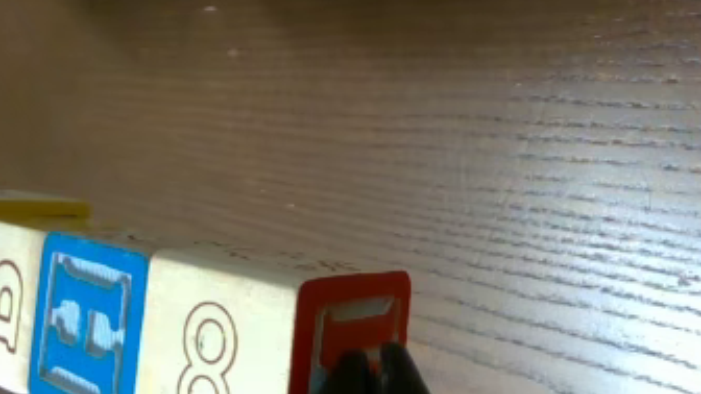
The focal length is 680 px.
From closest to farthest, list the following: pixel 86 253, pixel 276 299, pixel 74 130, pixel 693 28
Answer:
pixel 276 299 → pixel 86 253 → pixel 693 28 → pixel 74 130

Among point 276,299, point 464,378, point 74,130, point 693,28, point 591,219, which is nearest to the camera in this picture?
point 276,299

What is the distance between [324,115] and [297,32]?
2.8cm

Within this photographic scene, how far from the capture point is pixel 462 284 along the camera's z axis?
0.211 m

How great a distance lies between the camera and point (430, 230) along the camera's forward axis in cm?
21.0

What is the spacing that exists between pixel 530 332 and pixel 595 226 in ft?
0.135

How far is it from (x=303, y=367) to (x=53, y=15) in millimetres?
262

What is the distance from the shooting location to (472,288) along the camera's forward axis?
20.9 cm

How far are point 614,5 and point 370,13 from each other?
70 mm

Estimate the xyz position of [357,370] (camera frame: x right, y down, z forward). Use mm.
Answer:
(1, 21, 85)

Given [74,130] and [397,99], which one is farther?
[74,130]

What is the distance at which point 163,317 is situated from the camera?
0.331ft

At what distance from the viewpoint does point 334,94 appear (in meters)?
0.215

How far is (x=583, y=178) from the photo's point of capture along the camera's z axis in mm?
176

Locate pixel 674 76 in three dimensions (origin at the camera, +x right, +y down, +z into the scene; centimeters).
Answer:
(7.5, -2.8, 15.4)

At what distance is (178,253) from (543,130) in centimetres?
11.2

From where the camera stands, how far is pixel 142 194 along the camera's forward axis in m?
0.297

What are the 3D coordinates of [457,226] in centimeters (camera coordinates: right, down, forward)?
(3.2, 0.8, 20.4)

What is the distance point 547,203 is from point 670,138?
1.46 inches

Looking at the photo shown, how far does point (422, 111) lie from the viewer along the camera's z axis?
19.8cm

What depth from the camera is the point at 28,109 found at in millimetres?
333

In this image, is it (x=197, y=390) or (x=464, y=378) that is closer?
(x=197, y=390)

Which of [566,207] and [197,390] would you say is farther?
[566,207]
